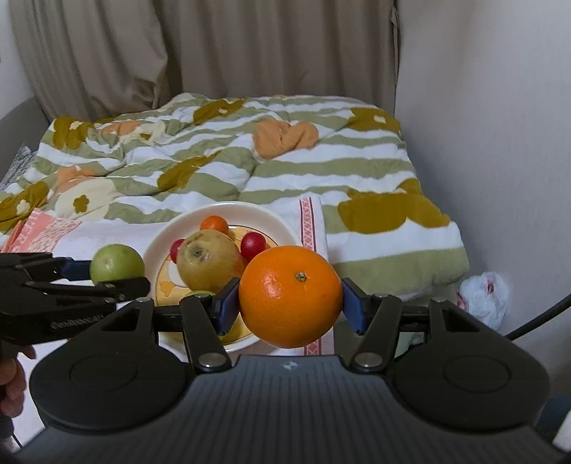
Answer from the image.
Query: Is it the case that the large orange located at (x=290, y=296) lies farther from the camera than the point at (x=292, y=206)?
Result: No.
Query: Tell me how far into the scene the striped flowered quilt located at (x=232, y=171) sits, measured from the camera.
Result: Around 717 millimetres.
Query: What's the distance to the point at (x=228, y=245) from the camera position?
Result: Around 263 millimetres.
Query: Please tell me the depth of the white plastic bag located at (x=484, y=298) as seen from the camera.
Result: Around 502 millimetres.
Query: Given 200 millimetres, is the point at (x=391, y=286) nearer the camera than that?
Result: No.
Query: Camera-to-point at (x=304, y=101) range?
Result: Around 1105 millimetres.
